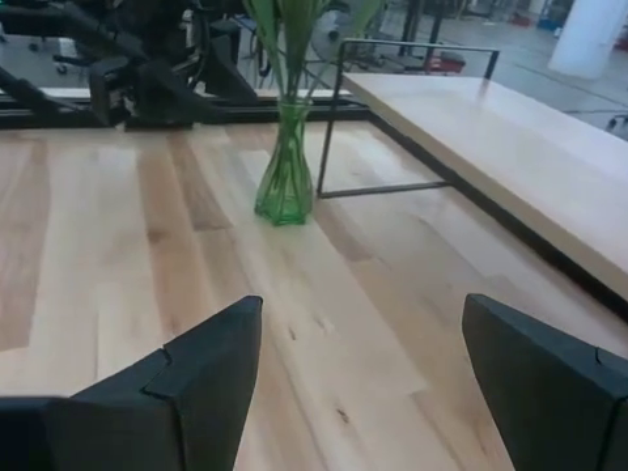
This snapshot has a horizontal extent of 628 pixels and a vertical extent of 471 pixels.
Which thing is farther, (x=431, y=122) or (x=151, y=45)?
(x=151, y=45)

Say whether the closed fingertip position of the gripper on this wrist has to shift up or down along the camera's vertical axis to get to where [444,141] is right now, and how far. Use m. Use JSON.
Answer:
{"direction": "up", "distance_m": 0.088}

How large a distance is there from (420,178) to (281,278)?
0.995 ft

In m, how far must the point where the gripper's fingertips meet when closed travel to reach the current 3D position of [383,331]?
0.253

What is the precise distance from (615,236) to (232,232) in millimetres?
329

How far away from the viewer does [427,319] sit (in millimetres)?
367

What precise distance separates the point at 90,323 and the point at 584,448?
1.095 ft

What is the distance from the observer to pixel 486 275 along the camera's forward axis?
0.430 meters

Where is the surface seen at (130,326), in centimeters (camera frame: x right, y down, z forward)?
(-13.9, 6.9, 32.3)

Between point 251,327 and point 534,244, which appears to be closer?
point 251,327

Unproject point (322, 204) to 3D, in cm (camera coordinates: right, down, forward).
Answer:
(1.0, -3.7, 50.9)

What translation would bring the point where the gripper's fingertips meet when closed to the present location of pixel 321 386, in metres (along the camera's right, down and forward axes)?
(-0.008, 0.088, 0.191)

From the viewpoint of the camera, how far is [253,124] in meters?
0.695

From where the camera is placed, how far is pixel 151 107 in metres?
0.394

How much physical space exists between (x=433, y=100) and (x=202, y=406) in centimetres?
39.3

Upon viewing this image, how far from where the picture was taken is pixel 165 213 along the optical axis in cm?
45.3

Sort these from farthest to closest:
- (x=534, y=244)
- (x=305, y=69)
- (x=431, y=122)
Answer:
1. (x=534, y=244)
2. (x=305, y=69)
3. (x=431, y=122)

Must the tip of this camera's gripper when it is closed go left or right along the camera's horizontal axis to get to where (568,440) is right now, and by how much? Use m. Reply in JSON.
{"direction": "right", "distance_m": 0.028}

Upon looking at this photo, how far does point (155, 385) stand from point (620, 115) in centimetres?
455.2

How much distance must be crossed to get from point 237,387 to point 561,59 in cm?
525.6

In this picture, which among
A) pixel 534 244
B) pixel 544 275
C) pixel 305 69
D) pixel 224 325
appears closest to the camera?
pixel 224 325

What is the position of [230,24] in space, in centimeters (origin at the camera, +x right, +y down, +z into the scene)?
(-8.6, -22.0, 44.2)

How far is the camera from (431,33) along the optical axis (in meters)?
4.628

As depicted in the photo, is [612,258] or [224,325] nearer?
[224,325]

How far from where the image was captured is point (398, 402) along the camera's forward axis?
29.6cm

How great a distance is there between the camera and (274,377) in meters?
0.301

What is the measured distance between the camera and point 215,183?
52.0 cm
